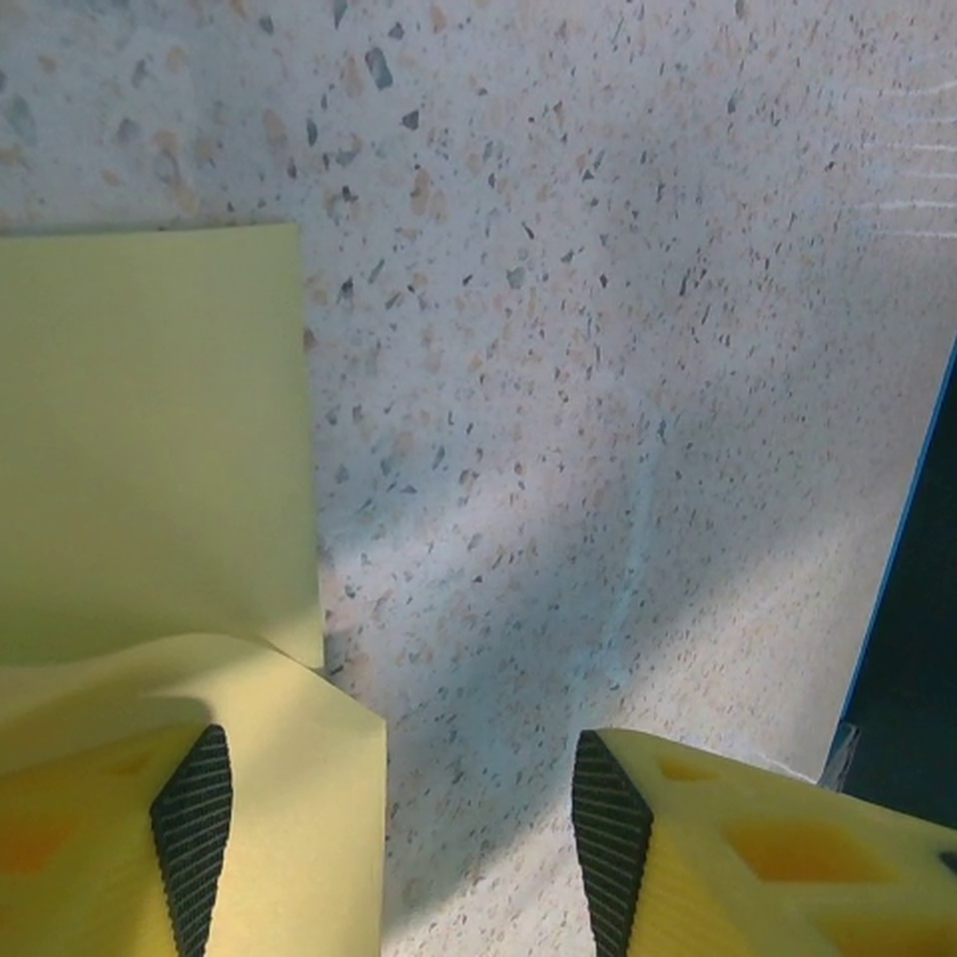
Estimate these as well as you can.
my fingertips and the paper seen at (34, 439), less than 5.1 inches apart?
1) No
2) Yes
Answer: 2
